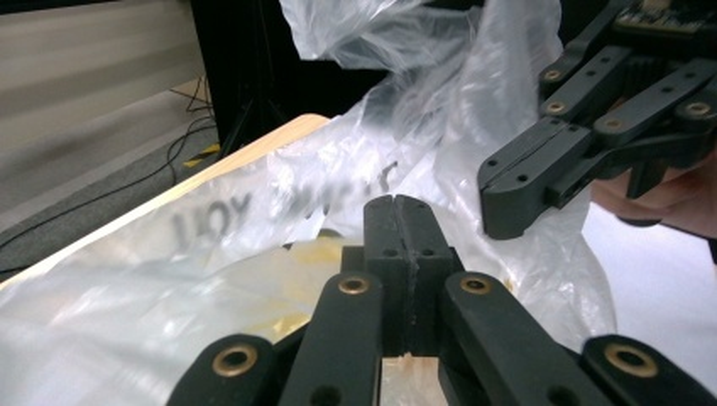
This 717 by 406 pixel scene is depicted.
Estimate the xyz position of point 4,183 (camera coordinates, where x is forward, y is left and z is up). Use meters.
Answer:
(1.317, 1.280, 0.071)

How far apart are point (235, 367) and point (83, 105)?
5.186 feet

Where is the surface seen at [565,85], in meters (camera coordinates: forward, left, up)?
(0.137, -0.078, 0.044)

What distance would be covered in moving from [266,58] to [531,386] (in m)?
1.372

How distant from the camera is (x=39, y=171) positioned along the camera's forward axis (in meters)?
1.387

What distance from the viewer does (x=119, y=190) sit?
1.397 meters

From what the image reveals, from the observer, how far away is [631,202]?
18.0 centimetres

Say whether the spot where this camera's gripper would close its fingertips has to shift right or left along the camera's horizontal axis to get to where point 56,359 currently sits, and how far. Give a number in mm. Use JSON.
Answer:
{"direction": "left", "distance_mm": 227}

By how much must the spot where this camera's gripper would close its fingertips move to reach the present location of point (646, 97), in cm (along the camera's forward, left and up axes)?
(0.7, -8.6, 4.3)

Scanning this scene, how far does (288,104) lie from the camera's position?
4.564ft

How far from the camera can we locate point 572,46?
0.487 feet

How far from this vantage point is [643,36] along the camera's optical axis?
0.136 meters

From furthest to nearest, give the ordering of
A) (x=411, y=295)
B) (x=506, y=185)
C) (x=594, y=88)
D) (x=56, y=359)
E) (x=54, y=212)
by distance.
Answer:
(x=54, y=212)
(x=56, y=359)
(x=594, y=88)
(x=506, y=185)
(x=411, y=295)

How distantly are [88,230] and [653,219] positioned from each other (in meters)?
1.486

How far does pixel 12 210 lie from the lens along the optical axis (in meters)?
1.234

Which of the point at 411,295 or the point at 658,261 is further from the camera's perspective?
the point at 658,261

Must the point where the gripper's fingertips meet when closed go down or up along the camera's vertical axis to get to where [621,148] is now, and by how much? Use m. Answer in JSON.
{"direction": "up", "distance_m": 0.025}

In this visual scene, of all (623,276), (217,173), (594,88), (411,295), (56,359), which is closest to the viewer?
(411,295)

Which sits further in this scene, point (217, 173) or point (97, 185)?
point (97, 185)

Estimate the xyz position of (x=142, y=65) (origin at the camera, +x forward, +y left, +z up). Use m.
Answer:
(1.415, 0.839, 0.537)

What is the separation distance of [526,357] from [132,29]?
167.1 centimetres

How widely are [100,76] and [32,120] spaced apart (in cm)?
25.9

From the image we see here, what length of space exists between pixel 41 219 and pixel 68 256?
1213 millimetres

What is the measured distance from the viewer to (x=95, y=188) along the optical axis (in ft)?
4.551

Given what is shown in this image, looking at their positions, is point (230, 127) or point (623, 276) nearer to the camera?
point (623, 276)

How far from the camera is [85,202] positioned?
132.4cm

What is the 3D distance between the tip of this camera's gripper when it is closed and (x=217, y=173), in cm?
40.0
